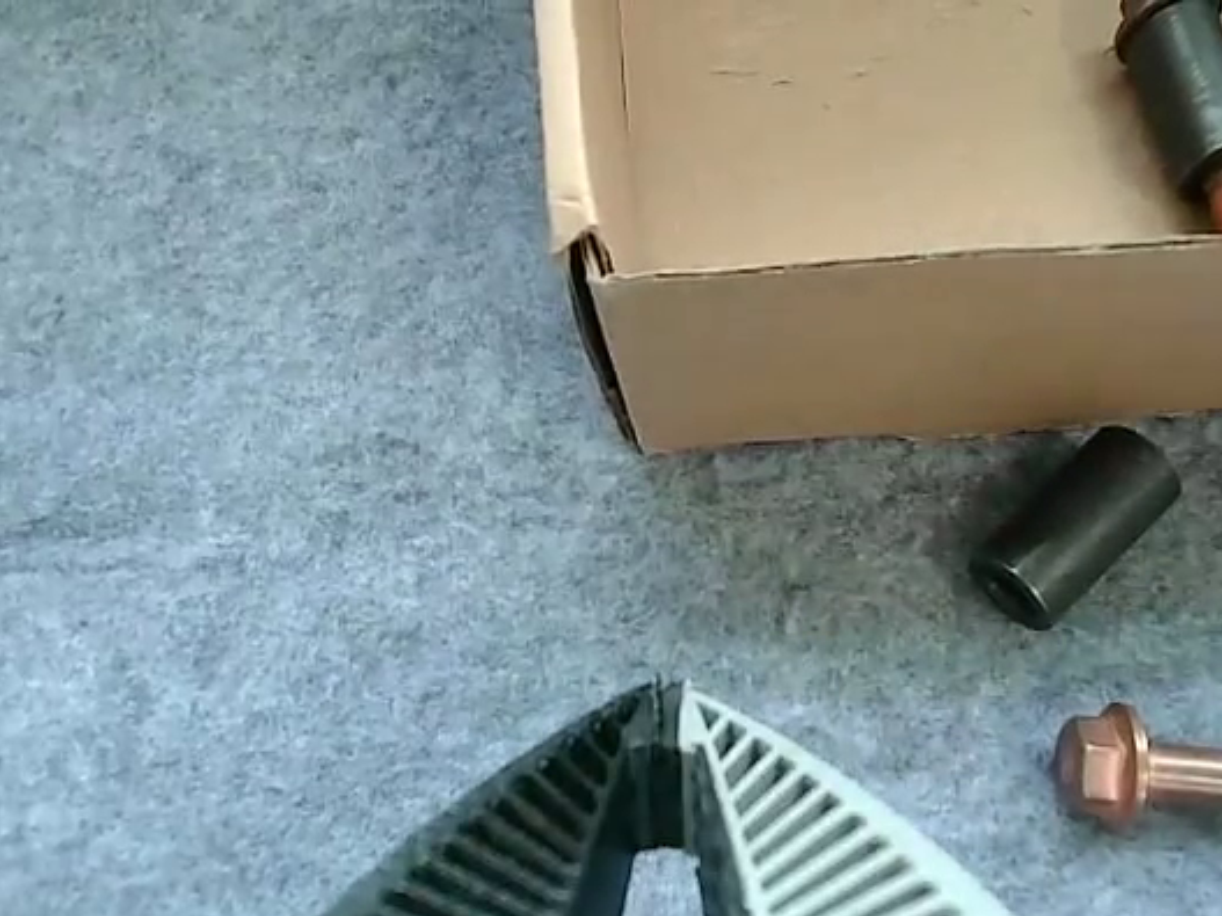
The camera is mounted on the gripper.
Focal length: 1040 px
The real-world width of the loose sleeve is close to 1.7 cm.
The estimated distance from the bolt heads at (1104, 761) to the loose sleeve at (1079, 527) is 3.7 cm.
Along its longest axis, the loose sleeve measures 3.7 cm.
The distance between the lens and the bolt heads is 15.9 cm.
